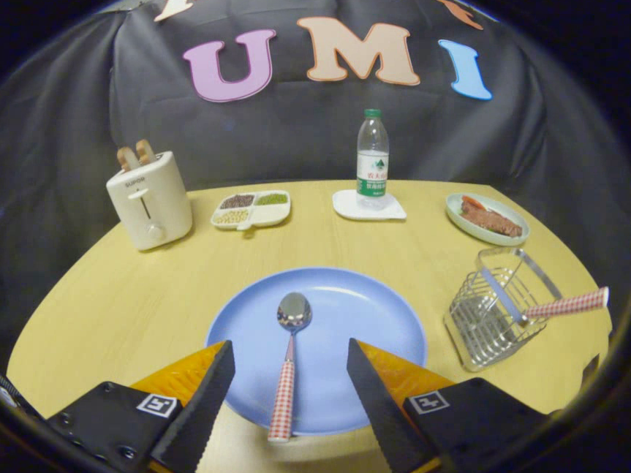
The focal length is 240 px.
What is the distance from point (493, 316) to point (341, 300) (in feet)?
0.57

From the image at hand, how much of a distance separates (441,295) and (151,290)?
0.42 meters

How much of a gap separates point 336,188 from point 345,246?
10.44 inches

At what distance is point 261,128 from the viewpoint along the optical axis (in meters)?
0.63

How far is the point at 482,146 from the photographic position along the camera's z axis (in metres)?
0.61

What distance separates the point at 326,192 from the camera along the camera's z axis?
0.57m

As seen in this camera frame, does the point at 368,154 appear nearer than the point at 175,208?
No

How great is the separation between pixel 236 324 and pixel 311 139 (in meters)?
0.62

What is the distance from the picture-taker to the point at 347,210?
478 millimetres

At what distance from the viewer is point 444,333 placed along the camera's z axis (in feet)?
0.75

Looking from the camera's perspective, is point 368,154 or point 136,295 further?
point 368,154

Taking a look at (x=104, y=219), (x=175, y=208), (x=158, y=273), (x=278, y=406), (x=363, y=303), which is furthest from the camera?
(x=104, y=219)

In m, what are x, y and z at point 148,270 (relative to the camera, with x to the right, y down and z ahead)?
(-0.284, 0.062, 0.335)

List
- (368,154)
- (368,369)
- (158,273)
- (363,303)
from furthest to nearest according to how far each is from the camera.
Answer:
(368,154) → (158,273) → (363,303) → (368,369)

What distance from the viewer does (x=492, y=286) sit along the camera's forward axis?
15.2cm

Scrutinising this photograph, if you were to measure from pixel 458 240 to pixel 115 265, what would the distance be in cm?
65.5

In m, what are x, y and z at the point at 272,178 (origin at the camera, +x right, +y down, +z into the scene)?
(-0.134, -0.212, 0.733)

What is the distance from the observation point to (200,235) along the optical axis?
421mm

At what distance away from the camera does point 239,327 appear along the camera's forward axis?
0.23 meters

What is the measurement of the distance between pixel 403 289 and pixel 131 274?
43.6 centimetres

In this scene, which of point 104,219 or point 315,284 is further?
point 104,219

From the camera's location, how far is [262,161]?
69.7 cm

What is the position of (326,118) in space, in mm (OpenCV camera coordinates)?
(39, -392, 618)
